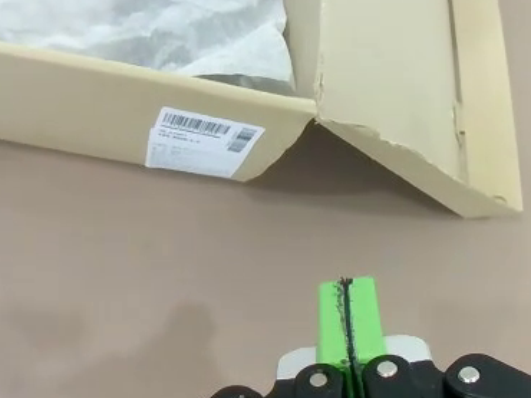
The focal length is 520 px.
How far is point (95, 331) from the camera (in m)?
0.266
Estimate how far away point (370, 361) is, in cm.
10.6
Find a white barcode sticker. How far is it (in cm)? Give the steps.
Pixel: (205, 141)
Opposite edges: (150, 135), (247, 155)
Span in pixels = √((247 - 150)² + (155 - 135)²) = 99 px
True span ≈ 5.1 cm
Depth = focal length · true span / span in pixels = 520 · 5.1 / 99 = 26.8 cm
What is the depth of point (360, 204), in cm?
36.1
